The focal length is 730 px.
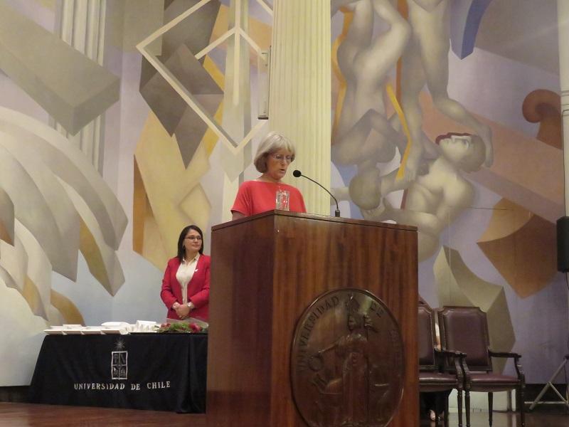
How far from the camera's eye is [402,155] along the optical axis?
7.62 metres

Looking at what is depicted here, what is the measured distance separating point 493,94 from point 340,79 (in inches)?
65.9

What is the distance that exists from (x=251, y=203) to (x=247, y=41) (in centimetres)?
458

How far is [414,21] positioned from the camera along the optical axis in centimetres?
784

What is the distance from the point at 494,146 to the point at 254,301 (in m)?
5.63

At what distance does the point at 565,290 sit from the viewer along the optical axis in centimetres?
770

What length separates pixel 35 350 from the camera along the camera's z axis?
6.54 meters

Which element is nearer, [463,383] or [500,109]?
[463,383]

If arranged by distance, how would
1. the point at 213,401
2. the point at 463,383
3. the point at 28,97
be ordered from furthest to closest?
the point at 28,97, the point at 463,383, the point at 213,401

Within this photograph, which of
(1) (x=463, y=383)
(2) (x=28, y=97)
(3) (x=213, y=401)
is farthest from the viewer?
(2) (x=28, y=97)

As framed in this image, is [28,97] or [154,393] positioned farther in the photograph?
[28,97]

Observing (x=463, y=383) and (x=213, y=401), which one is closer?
(x=213, y=401)

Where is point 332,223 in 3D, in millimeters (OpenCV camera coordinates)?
(182, 39, 2773)

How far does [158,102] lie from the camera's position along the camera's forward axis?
25.0 ft

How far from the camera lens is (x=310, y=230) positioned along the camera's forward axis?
107 inches

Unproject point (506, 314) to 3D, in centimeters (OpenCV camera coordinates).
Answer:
(230, 105, 759)

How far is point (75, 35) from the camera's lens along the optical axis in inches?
282

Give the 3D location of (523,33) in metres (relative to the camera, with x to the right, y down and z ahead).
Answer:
(2.58, -1.95, 7.91)

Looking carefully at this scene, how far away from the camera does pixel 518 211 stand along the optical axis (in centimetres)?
773

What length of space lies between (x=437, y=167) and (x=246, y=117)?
2061 mm

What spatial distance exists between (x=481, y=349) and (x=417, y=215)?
70.7 inches

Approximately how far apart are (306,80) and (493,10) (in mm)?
3518

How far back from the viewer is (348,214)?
744 centimetres
